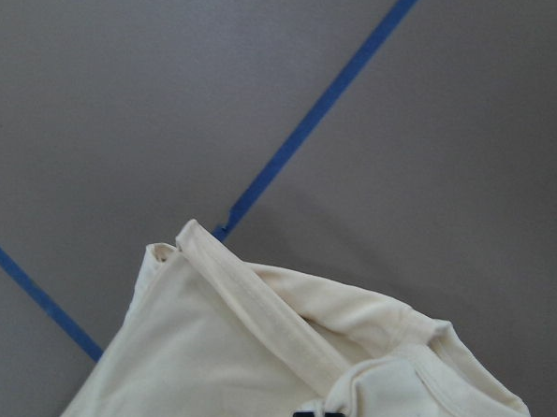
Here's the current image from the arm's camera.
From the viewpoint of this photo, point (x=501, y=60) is 26.2 cm away.
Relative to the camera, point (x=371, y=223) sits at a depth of 27.2 cm.
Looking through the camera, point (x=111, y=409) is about 27.0 cm away.
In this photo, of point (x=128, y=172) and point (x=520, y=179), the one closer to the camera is point (x=520, y=179).
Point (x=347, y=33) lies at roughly 28.1 cm from the camera.
